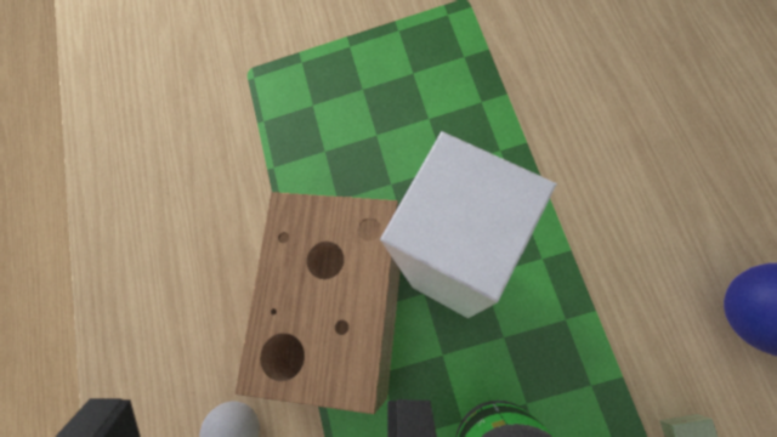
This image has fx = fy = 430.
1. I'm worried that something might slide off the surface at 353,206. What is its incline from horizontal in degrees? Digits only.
0
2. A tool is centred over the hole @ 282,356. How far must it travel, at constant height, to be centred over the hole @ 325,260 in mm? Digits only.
63
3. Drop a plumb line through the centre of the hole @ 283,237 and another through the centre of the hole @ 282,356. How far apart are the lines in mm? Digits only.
74
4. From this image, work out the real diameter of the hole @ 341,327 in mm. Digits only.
9
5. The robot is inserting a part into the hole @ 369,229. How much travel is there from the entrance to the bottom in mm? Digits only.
3
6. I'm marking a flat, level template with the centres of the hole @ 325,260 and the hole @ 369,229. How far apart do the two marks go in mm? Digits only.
34
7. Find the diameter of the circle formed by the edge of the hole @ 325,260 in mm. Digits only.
24
